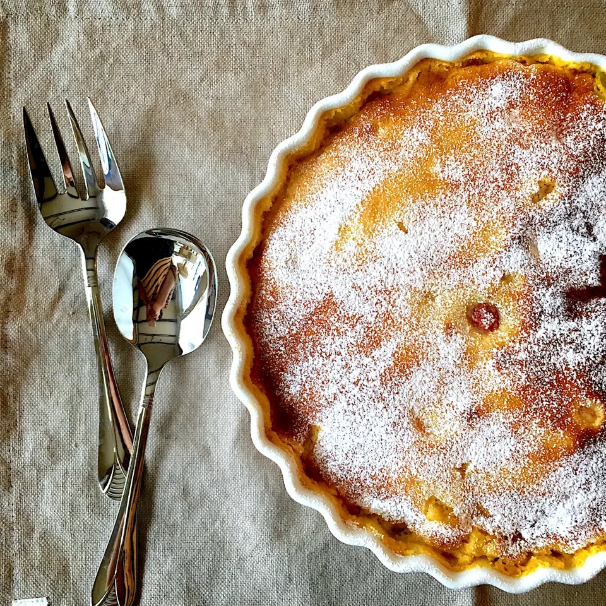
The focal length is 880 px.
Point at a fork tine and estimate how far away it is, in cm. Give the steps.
Position in the image: (83, 154)
Endpoints: (66, 99), (94, 195)
Apparent span = sqrt((94 - 66)^2 + (195 - 99)^2) = 100 px
Real span: about 5.4 cm
Depth = focal length * real span / apparent span = 880 * 5.4 / 100 = 47.5 cm
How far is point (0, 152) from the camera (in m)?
0.48
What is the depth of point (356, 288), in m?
0.41
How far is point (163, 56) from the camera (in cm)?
48.0
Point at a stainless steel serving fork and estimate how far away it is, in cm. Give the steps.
Position in the image: (89, 231)
Endpoints: (67, 102), (121, 493)
Apparent span = sqrt((121 - 67)^2 + (493 - 102)^2) = 395 px
Real span: about 21.1 cm
Depth = focal length * real span / apparent span = 880 * 21.1 / 395 = 47.0 cm
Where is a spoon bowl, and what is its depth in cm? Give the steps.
Position in the image: (177, 307)
Endpoints: (159, 368), (166, 228)
Apparent span = sqrt((166 - 159)^2 + (368 - 228)^2) = 140 px
Real span: about 7.3 cm
Depth = focal length * real span / apparent span = 880 * 7.3 / 140 = 45.9 cm
